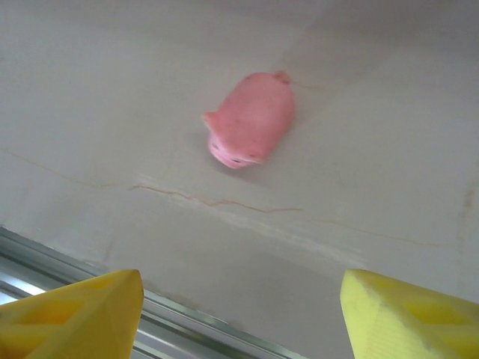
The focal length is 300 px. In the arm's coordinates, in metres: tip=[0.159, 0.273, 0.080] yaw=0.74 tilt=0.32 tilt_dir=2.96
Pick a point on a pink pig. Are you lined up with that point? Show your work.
Pink pig: at (251, 127)
Where the gripper would land: (266, 216)
Offset right in the image: about -0.005 m
Offset up in the image: about 0.048 m
Image right, in the arm's axes = (cos(yaw), sin(yaw)) = (cos(0.74), sin(0.74)) = (0.738, 0.674)
Image up, in the arm's axes = (-sin(yaw), cos(yaw)) = (-0.674, 0.738)
Move = offset right * image right + offset up * image up = -0.005 * (0.738, 0.674) + 0.048 * (-0.674, 0.738) = (-0.036, 0.032) m
Goal = tip + move = (0.159, 0.273) + (-0.036, 0.032) = (0.123, 0.305) m
Distance to move = sqrt((-0.036)^2 + 0.032^2) = 0.048 m
Lined up (within 0.02 m)? 0.048 >= 0.02, so no
